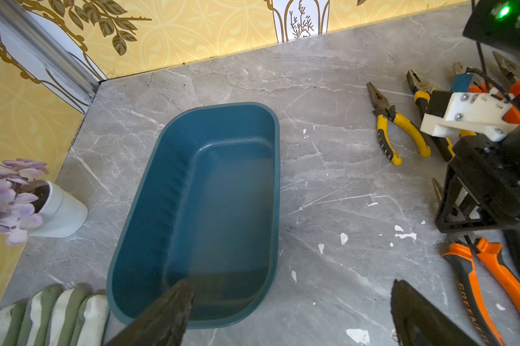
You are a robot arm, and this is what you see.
In its own frame, the gripper should go toward the yellow-handled pliers near x=384, y=110 by fifteen centimetres right and three centimetres up.
For the fingertips to be even with the yellow-handled pliers near x=384, y=110, the arm must advance twenty-six centimetres.
